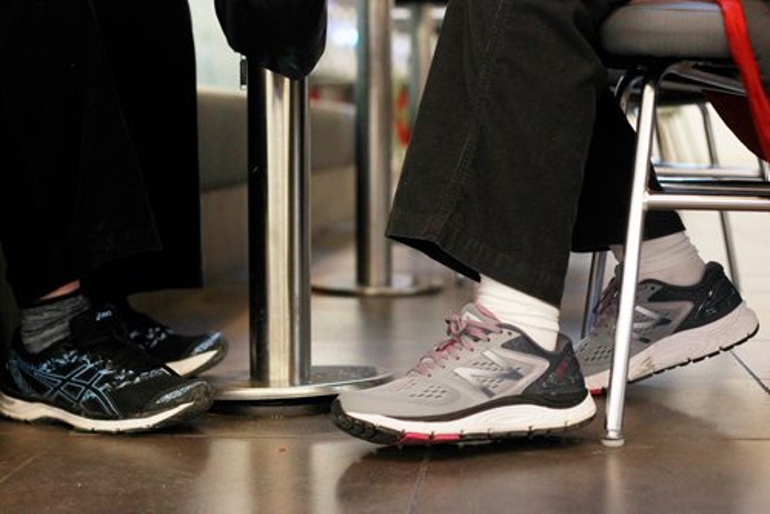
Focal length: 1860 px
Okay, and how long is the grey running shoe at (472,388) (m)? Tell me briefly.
Roughly 0.25 m at its longest.
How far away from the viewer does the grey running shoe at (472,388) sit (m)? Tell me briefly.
1.88 m or so.
